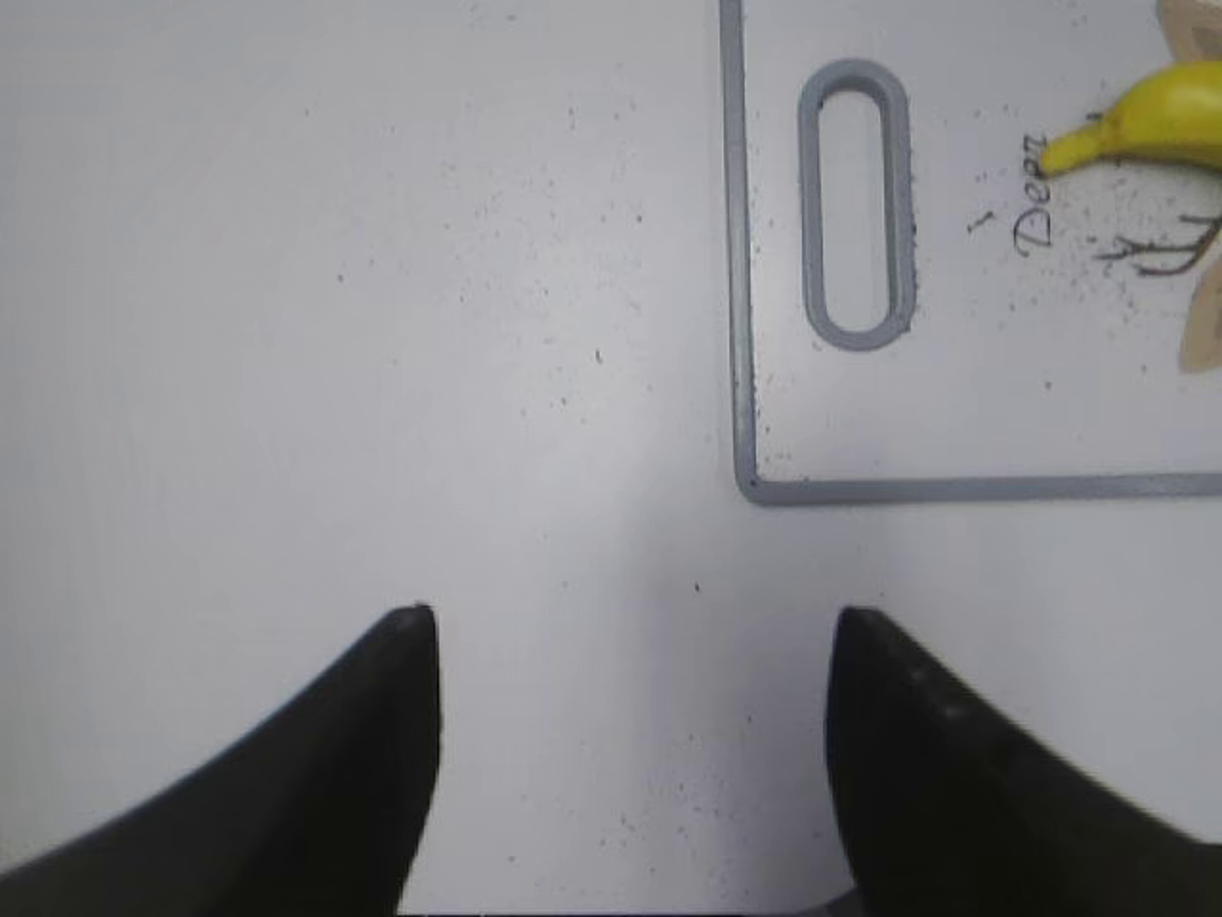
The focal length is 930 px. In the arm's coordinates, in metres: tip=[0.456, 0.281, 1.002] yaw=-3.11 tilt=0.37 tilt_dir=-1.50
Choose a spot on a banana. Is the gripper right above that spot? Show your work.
Banana: at (1169, 119)
Spot straight below the gripper: (633, 524)
Error right in the picture ≈ 0.182 m
Error up in the picture ≈ 0.143 m
Picture right, in the arm's axes = (cos(yaw), sin(yaw)) = (cos(-3.11), sin(-3.11)) = (-1.000, -0.032)
Picture up, in the arm's axes = (-sin(yaw), cos(yaw)) = (0.032, -1.000)
Move = error right * picture right + error up * picture up = 0.182 * (-1.000, -0.032) + 0.143 * (0.032, -1.000) = (-0.177, -0.149) m
Goal = tip + move = (0.456, 0.281) + (-0.177, -0.149) = (0.279, 0.132) m
Length of the move = sqrt((-0.177)^2 + (-0.149)^2) = 0.231 m
Lined up (within 0.02 m)? 0.231 >= 0.02, so no
